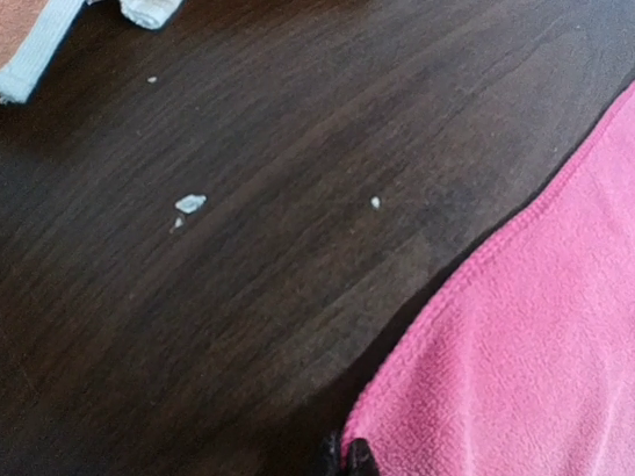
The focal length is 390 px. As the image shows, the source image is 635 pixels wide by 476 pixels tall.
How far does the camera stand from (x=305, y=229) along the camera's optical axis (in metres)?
0.112

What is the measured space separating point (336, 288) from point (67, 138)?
0.315ft

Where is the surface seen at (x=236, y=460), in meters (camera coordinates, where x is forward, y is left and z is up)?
(0.089, 0.022, -0.058)

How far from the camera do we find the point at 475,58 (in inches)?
5.95

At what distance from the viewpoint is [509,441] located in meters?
0.101

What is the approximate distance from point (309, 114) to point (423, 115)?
0.138 ft

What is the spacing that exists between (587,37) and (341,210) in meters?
0.223

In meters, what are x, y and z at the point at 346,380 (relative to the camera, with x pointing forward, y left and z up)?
(0.101, -0.008, -0.039)

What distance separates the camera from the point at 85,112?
4.25 inches

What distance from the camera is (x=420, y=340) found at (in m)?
0.107

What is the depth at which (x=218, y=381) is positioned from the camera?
9.5 centimetres

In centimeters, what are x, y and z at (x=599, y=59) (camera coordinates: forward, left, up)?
(18.6, -17.7, 11.6)

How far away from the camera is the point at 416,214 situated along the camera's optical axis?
4.75 inches

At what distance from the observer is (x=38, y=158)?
10.1cm

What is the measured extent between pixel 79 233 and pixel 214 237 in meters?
0.040

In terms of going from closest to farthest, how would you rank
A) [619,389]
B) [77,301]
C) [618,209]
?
[77,301] < [619,389] < [618,209]

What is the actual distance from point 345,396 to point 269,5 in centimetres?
14.2

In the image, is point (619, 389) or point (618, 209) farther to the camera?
point (618, 209)

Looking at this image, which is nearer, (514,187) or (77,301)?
(77,301)

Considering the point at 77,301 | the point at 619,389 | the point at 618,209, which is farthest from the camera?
the point at 618,209

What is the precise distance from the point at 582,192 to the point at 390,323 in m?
0.107

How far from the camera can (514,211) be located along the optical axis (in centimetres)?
13.0

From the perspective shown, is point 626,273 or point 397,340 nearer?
point 397,340
